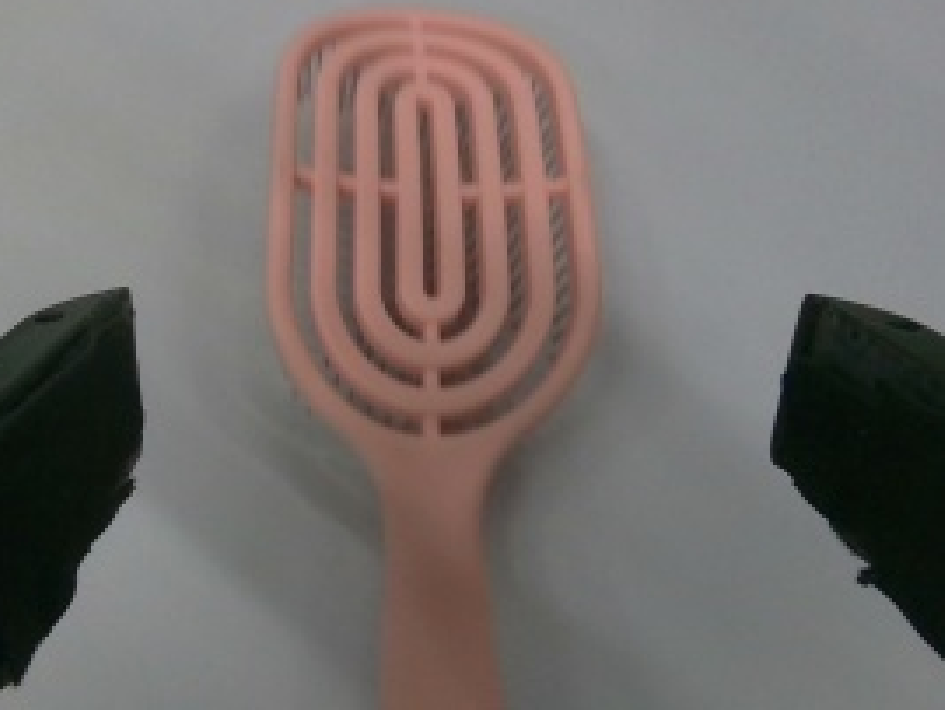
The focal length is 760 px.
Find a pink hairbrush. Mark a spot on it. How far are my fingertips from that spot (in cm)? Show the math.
Where the fingertips would meet: at (440, 334), depth ≈ 11.2 cm
Pink hairbrush: at (428, 215), depth ≈ 17.5 cm
Forward = object depth - fingertip depth = 17.5 - 11.2 = 6.3 cm
Right of the fingertips ≈ 0.2 cm
Down from the fingertips ≈ -2.4 cm
Straight-line distance = sqrt(forward^2 + right^2 + down^2) = sqrt(6.3^2 + 0.2^2 + (-2.4)^2) = 6.7 cm
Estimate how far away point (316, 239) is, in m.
0.17
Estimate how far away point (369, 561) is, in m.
0.17
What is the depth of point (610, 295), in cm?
20.1
